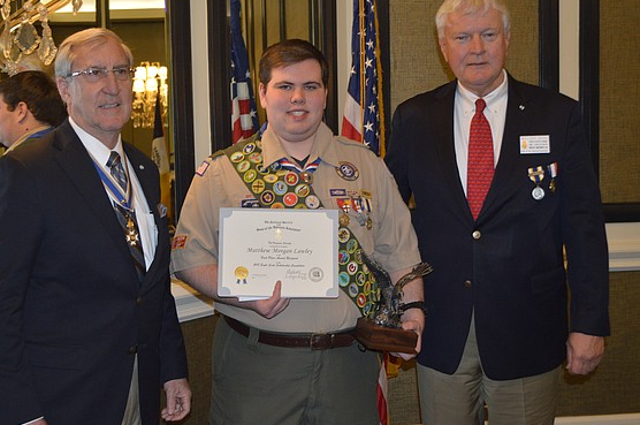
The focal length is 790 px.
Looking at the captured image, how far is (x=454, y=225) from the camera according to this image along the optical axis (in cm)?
253

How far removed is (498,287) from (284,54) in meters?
0.98

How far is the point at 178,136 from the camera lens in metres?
3.27

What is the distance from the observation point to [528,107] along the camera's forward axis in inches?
102

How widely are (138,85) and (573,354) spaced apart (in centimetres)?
194

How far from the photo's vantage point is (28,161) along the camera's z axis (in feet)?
6.19

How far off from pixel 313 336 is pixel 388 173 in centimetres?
58

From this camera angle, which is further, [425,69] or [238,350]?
[425,69]

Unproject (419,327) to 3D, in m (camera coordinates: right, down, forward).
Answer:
(0.30, 0.35, 2.40)

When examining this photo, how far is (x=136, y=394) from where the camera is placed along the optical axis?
2095mm

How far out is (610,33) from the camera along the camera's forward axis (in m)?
3.96

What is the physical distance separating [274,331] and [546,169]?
100 centimetres

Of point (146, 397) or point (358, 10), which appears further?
point (358, 10)

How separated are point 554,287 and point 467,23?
886 mm

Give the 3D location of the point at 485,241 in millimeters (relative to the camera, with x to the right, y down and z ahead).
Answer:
(518, 90, 2488)

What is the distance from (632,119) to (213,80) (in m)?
2.13

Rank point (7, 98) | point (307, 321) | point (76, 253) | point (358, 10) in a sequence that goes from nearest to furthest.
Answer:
1. point (76, 253)
2. point (307, 321)
3. point (7, 98)
4. point (358, 10)

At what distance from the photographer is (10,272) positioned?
1.81m

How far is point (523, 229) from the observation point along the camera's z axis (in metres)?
2.49

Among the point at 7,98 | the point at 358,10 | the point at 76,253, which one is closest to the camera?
the point at 76,253

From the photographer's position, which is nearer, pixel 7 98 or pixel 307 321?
pixel 307 321

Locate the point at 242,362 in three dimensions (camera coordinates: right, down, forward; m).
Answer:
(-0.23, 0.44, 2.32)

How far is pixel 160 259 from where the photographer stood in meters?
2.11
